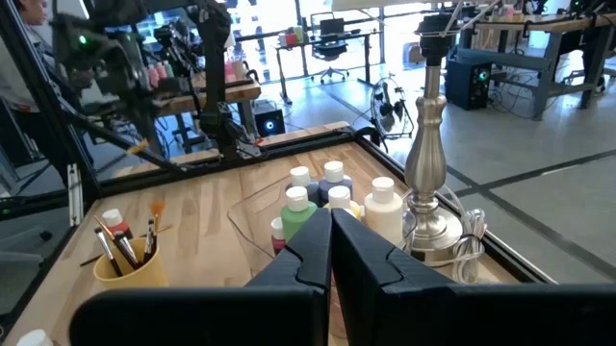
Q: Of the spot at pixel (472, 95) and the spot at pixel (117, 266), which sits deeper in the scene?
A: the spot at pixel (472, 95)
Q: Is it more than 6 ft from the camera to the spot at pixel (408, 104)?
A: yes
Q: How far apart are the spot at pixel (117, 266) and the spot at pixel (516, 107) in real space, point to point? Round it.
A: ~12 ft
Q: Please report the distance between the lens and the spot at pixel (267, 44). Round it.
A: ~12 ft
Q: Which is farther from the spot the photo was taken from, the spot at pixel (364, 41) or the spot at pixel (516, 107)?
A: the spot at pixel (364, 41)
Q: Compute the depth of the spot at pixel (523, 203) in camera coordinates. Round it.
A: ~6 ft
